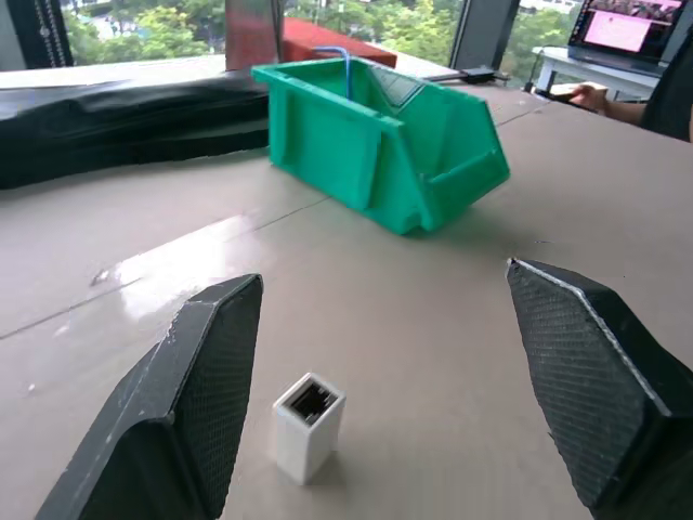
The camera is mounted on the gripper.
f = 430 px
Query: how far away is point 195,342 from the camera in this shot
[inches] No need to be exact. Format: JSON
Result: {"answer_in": 3}
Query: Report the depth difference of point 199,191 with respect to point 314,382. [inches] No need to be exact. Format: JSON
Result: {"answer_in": 7}
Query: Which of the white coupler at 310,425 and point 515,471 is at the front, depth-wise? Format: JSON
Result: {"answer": "white coupler at 310,425"}
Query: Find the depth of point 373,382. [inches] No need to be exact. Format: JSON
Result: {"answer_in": 8}
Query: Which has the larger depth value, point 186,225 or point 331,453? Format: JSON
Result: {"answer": "point 186,225"}
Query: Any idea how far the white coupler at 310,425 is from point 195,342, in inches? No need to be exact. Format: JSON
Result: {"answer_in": 3}
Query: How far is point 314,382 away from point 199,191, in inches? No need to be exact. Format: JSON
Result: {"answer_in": 9}
